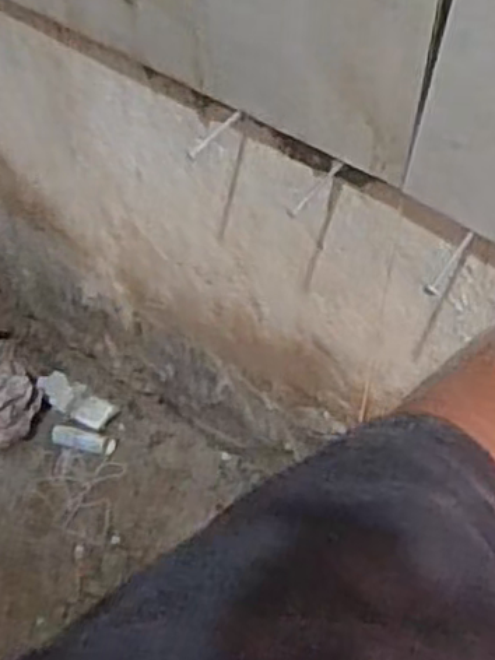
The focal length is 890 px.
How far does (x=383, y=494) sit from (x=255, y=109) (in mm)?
391

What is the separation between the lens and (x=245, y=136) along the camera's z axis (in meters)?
0.638

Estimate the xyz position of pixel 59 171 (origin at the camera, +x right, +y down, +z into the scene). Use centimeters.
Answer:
(-18.6, -15.7, 87.0)

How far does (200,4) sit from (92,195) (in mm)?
346

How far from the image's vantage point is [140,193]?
81.2cm

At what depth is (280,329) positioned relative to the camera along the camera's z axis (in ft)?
2.692

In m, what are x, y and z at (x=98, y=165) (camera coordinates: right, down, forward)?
(-0.138, -0.152, 0.815)

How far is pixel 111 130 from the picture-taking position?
0.755 m

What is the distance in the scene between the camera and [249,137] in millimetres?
637

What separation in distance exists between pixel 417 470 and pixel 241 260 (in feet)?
1.711

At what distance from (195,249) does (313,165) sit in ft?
0.762

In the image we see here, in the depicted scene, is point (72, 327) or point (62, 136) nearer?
point (62, 136)

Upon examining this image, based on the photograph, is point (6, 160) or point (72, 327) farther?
point (72, 327)

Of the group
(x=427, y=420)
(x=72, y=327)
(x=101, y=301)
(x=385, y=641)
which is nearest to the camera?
(x=385, y=641)

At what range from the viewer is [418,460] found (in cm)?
26.4

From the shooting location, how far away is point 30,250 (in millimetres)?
1117

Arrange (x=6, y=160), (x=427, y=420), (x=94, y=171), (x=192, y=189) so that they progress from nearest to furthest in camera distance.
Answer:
(x=427, y=420) < (x=192, y=189) < (x=94, y=171) < (x=6, y=160)

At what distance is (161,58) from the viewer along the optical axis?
24.09 inches

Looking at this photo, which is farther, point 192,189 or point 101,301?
point 101,301

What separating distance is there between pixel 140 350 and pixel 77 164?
31.5cm

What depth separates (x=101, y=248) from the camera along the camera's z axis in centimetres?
93.5

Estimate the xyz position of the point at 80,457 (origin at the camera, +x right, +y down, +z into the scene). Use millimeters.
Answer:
(-226, 172, 1189)

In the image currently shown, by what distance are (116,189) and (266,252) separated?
0.587ft
